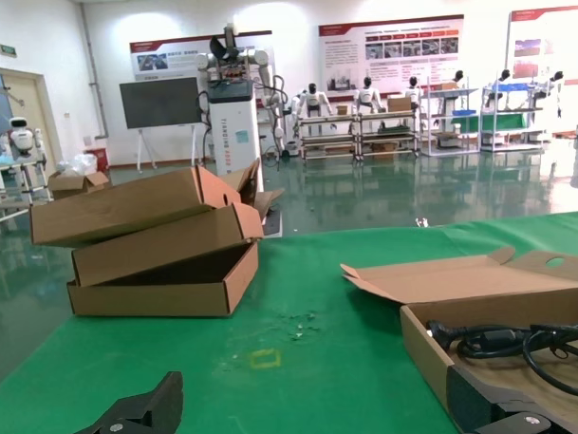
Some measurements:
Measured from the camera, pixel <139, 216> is 51 cm away.
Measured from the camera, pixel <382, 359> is 42 cm away.
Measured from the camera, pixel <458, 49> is 620 cm away.
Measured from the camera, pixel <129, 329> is 52 cm away.
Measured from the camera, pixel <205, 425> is 35 cm away.
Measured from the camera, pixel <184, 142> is 656 cm away.
